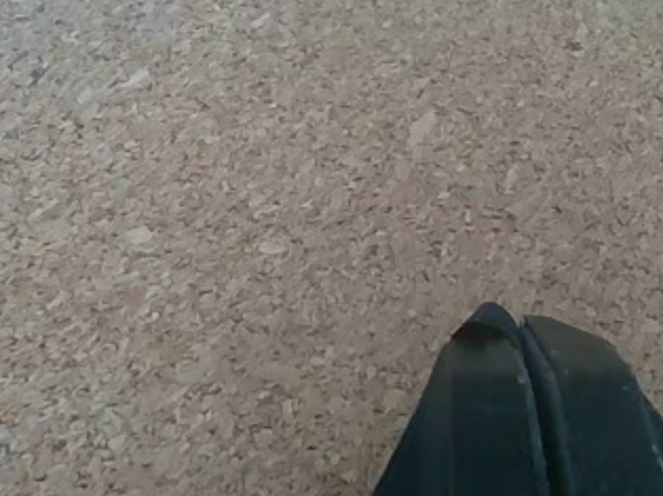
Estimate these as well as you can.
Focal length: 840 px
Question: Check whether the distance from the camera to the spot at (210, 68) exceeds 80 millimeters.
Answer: Yes.

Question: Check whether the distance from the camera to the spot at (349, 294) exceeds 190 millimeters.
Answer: No.

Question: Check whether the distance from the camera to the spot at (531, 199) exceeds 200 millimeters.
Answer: No.

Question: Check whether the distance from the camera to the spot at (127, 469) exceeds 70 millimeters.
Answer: Yes.

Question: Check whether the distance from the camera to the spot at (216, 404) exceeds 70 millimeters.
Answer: Yes.

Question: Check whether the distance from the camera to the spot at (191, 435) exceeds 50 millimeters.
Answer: Yes.

